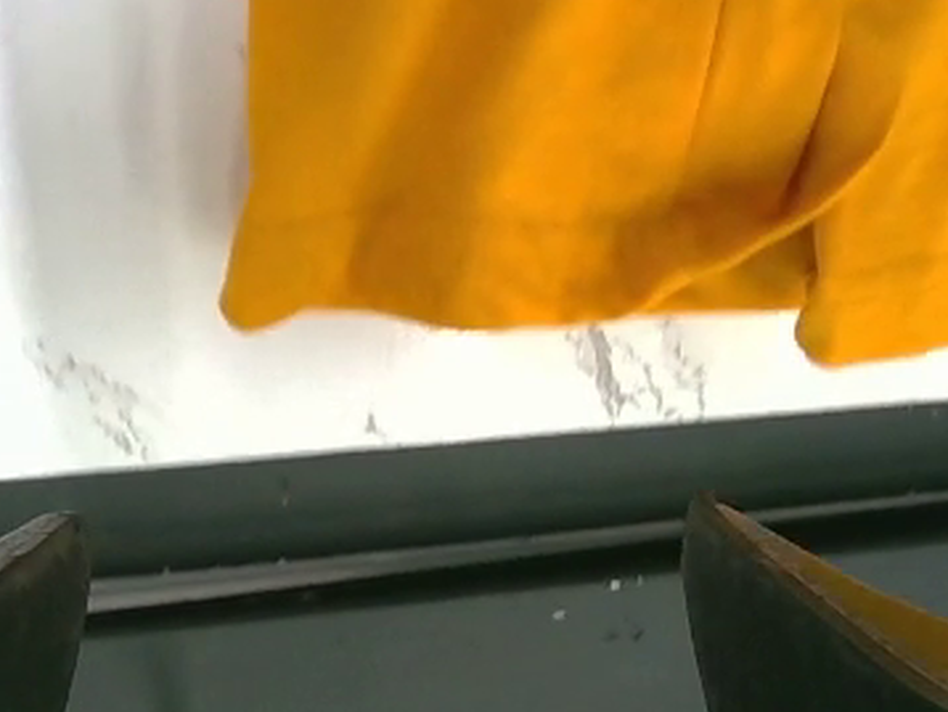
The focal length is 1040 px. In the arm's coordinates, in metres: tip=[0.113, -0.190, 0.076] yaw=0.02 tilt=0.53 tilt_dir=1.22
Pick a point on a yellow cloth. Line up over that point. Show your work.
Yellow cloth: pixel (856, 48)
Spot straight below the gripper: (311, 373)
Error right in the picture ~ 0.097 m
Error up in the picture ~ 0.063 m
Picture right, in the arm's axes = (cos(yaw), sin(yaw)) = (cos(0.02), sin(0.02)) = (1.000, 0.020)
Picture up, in the arm's axes = (-sin(yaw), cos(yaw)) = (-0.020, 1.000)
Move = error right * picture right + error up * picture up = 0.097 * (1.000, 0.020) + 0.063 * (-0.020, 1.000) = (0.096, 0.065) m
Target = tip + move = (0.113, -0.190) + (0.096, 0.065) = (0.209, -0.125) m
Distance to move = sqrt(0.096**2 + 0.065**2) = 0.116 m
Lined up to begin with (within 0.02 m)? 0.116 >= 0.02, so no
